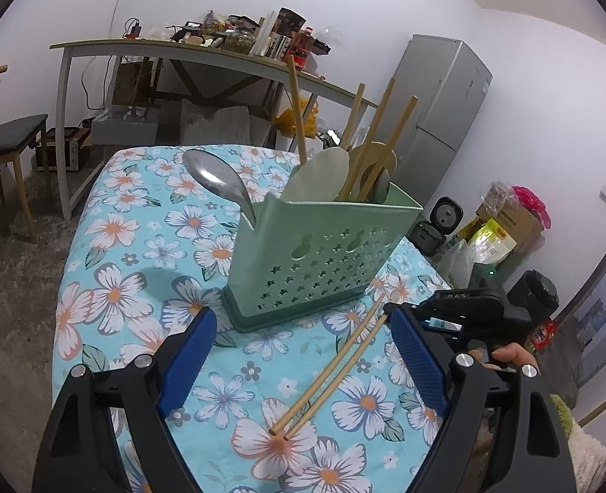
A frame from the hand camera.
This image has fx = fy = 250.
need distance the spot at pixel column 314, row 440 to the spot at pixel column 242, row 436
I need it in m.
Approx. 0.057 metres.
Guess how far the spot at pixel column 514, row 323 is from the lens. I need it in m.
Approx. 0.185 metres.
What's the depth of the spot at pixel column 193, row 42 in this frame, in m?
Approx. 0.517 metres.
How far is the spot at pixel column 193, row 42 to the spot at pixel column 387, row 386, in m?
Approx. 0.903 metres.
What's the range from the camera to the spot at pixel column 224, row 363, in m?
Approx. 0.189 metres.
